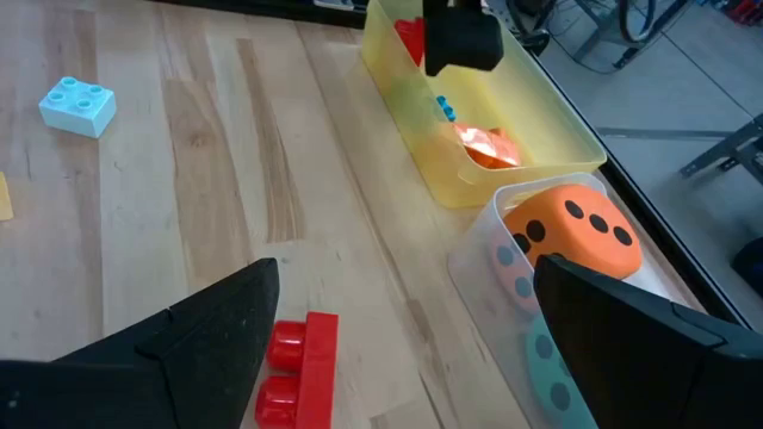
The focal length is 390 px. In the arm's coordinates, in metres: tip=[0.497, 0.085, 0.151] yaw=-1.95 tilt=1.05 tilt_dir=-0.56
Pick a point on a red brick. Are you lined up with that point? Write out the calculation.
Red brick: at (298, 370)
Going straight down, the gripper lands at: (329, 387)
Error right in the picture ≈ -0.016 m
Error up in the picture ≈ 0.011 m
Picture right, in the arm's axes = (cos(yaw), sin(yaw)) = (cos(-1.95), sin(-1.95)) = (-0.370, -0.929)
Picture up, in the arm's axes = (-sin(yaw), cos(yaw)) = (0.929, -0.370)
Move = error right * picture right + error up * picture up = -0.016 * (-0.370, -0.929) + 0.011 * (0.929, -0.370) = (0.016, 0.011) m
New position = tip + move = (0.497, 0.085) + (0.016, 0.011) = (0.513, 0.096) m
Distance to move = sqrt(0.016^2 + 0.011^2) = 0.019 m
Lined up (within 0.02 m)? 0.019 < 0.02, so yes
